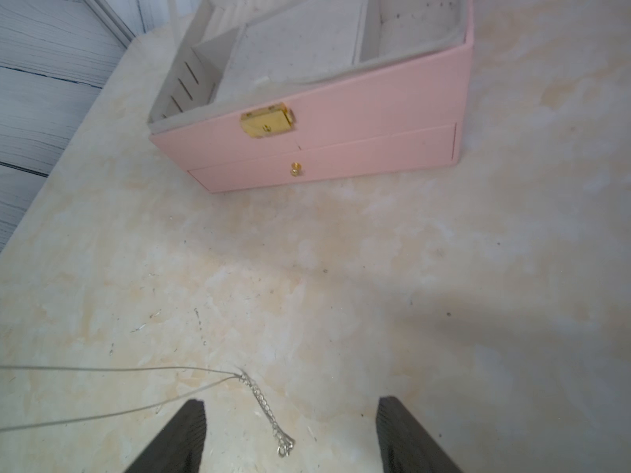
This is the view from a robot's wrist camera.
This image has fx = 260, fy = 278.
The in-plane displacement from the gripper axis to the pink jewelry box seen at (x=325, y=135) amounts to 2 cm to the right and 7 cm up.
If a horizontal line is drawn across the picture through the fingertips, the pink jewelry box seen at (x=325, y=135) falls above it.
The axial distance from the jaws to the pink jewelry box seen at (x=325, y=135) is 12 cm.
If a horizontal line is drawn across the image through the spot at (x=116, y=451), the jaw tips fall above it.
